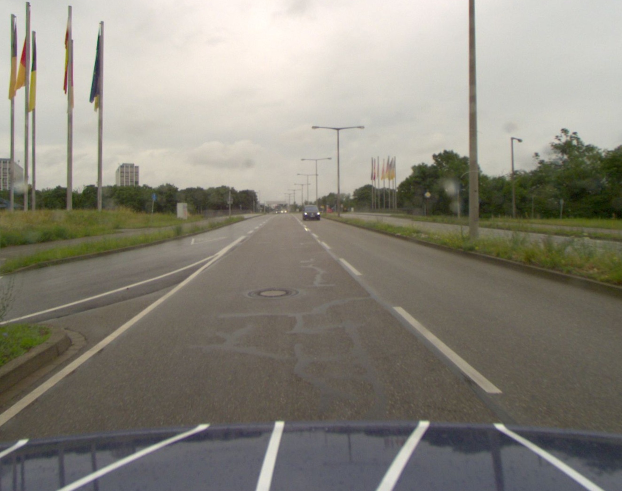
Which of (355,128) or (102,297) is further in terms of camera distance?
(355,128)

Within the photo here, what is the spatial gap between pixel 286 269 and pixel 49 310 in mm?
5767

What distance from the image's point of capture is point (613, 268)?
26.1ft

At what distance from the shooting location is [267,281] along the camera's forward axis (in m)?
9.68

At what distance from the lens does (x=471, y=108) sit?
1331 cm

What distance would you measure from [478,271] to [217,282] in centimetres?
631

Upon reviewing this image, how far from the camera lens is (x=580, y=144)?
61.0 metres

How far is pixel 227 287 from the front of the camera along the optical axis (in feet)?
30.2

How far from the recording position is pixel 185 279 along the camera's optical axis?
1012 cm

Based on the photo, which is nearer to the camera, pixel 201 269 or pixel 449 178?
pixel 201 269

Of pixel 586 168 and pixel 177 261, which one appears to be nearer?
pixel 177 261

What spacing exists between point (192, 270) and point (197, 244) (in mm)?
8708

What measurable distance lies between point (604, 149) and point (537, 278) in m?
52.3

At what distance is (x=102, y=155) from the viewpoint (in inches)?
1563

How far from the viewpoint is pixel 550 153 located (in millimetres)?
64115

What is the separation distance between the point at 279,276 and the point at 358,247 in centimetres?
750

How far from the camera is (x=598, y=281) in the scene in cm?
818

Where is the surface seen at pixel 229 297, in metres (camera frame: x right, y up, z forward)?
(-1.57, -0.97, 8.10)

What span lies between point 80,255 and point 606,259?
15.7m

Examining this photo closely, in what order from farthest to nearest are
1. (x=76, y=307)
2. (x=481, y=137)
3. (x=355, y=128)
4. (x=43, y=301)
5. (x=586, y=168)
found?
(x=586, y=168)
(x=355, y=128)
(x=481, y=137)
(x=43, y=301)
(x=76, y=307)

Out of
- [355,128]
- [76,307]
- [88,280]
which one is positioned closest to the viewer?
[76,307]

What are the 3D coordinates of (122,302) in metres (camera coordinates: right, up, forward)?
(-3.60, -1.06, 7.96)

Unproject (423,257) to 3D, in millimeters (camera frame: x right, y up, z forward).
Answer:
(3427, -327, 13744)
